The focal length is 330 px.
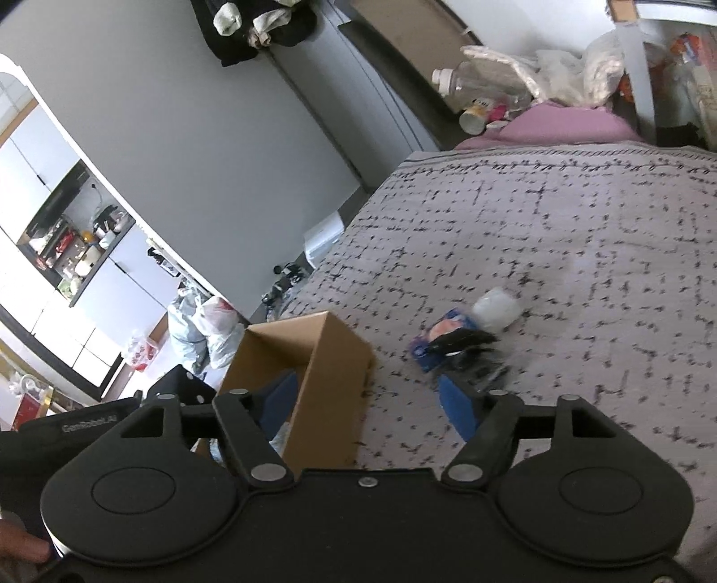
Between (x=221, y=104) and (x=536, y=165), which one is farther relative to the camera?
(x=221, y=104)

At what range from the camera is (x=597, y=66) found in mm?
399

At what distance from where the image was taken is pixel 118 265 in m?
1.90

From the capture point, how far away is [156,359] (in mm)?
1997

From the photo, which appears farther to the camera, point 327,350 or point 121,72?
point 121,72

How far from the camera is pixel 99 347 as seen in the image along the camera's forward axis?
2.18 meters

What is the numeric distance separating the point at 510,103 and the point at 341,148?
112.2cm

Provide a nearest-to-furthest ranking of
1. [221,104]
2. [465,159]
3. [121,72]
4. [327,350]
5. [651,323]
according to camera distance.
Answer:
[651,323] → [327,350] → [465,159] → [121,72] → [221,104]

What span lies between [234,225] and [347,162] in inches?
26.82

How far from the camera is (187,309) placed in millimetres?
1429

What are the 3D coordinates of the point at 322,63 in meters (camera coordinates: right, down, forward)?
(-0.189, -0.963, 1.138)

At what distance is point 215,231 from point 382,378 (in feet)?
3.85

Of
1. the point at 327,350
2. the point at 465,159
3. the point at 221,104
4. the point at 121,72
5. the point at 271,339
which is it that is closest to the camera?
the point at 327,350

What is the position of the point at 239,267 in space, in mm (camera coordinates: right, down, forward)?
(-560, -124, 1378)

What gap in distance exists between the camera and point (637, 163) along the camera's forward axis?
0.31 m

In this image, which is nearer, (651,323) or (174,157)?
(651,323)

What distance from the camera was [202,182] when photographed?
3.909ft

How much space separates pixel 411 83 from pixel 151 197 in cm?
103.7

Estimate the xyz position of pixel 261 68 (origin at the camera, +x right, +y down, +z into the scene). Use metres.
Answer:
(-0.483, -1.032, 1.212)

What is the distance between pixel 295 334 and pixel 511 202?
32.8 cm

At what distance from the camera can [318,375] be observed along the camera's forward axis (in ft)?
0.99

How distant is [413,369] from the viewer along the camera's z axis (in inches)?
13.75

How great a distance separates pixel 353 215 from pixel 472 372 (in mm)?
1511
